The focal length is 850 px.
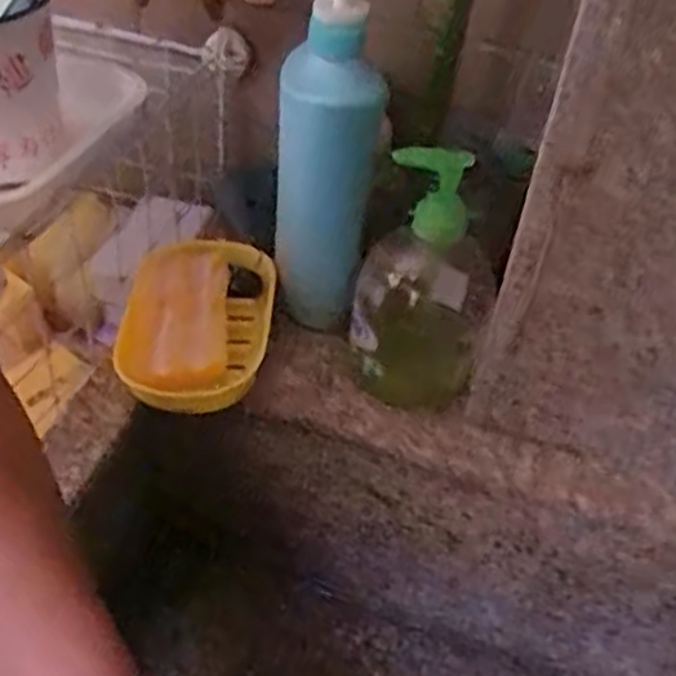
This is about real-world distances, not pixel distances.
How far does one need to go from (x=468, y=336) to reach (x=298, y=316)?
130 millimetres

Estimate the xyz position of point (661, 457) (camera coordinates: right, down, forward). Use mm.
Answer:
(194, 72, 528)

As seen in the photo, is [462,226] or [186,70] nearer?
[462,226]

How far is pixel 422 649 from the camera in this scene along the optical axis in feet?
2.231

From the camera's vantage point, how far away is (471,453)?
536 mm

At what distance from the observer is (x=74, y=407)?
53.0cm

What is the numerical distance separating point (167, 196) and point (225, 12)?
0.170 m

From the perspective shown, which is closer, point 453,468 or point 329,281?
point 453,468

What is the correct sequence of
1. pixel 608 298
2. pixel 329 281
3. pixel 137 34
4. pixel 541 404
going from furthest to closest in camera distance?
pixel 137 34
pixel 329 281
pixel 541 404
pixel 608 298

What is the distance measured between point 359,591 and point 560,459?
21.8 cm

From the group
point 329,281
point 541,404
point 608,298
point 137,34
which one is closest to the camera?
point 608,298

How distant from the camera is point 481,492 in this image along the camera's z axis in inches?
21.82

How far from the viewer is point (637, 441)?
0.528 m

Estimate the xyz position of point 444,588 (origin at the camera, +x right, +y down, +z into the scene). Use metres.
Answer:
(0.079, 0.186, 0.641)

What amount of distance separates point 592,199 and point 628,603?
0.302 meters

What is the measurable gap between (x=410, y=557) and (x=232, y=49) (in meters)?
0.401

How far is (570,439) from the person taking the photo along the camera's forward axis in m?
0.541

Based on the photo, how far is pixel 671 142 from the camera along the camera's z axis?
396mm

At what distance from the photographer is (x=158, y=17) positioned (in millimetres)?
668

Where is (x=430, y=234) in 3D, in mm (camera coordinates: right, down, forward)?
(56, -64, 529)

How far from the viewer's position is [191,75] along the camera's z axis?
2.197 ft

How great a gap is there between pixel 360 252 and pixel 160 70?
25.0cm

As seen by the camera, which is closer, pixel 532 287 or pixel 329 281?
pixel 532 287
